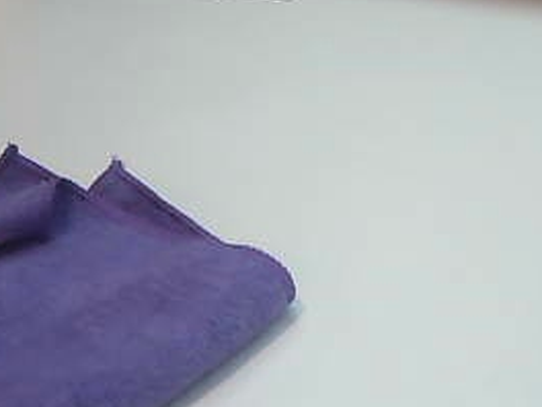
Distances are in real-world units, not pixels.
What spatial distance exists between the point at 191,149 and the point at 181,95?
0.068 meters

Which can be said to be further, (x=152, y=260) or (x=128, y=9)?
(x=128, y=9)

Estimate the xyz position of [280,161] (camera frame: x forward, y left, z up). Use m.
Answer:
(0.472, -0.005, 0.021)

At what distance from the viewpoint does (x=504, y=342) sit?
33.7 centimetres

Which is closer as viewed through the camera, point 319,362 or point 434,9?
point 319,362

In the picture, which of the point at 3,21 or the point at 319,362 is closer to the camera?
the point at 319,362

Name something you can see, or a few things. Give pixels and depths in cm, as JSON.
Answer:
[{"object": "cloth", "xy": [1, 354], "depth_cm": 35.2}]

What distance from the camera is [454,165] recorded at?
0.446m

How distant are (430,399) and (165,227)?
0.150 m

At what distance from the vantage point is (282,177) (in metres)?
0.458

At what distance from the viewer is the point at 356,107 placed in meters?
0.512

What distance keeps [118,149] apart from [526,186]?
21.6 centimetres

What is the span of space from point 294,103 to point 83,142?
0.116m

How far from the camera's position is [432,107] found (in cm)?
50.0

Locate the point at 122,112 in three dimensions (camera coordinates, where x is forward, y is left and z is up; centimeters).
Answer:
(54.5, 8.4, 5.2)

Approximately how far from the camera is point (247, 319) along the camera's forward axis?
346 mm

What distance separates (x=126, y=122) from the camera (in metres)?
0.531

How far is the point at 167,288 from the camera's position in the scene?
1.182 ft
